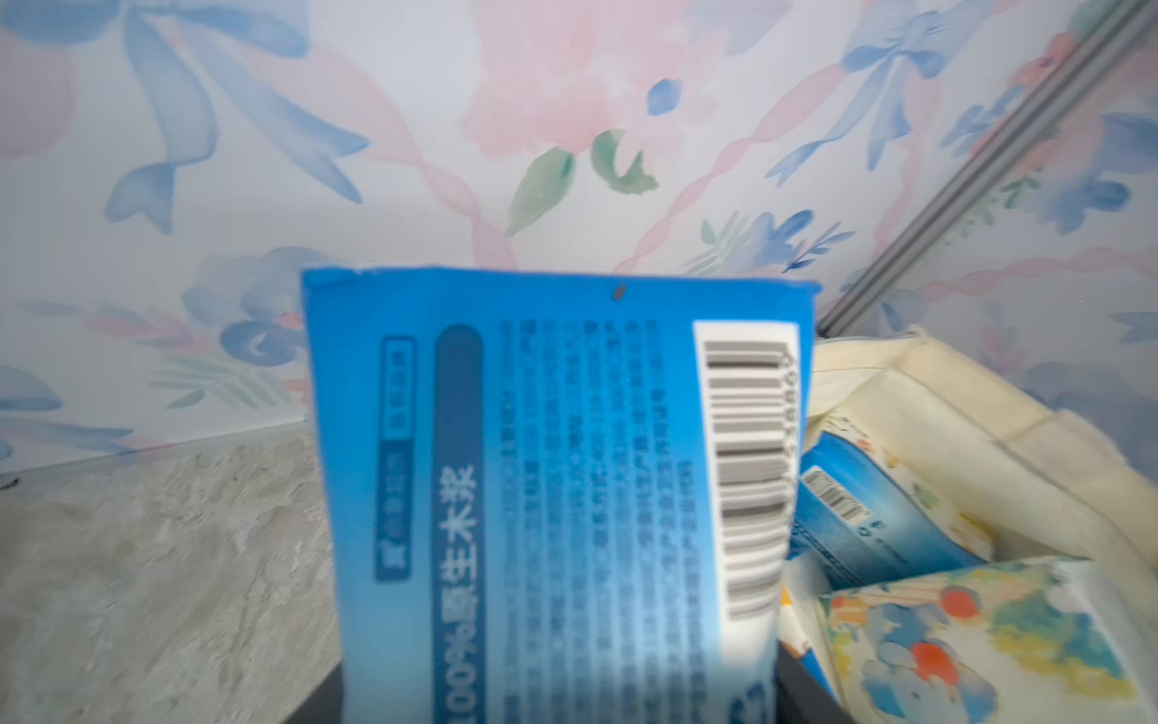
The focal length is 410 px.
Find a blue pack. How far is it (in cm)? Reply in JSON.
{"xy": [561, 426], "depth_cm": 6.2}
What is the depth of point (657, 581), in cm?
6.3
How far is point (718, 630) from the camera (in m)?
0.064
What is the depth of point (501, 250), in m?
0.396
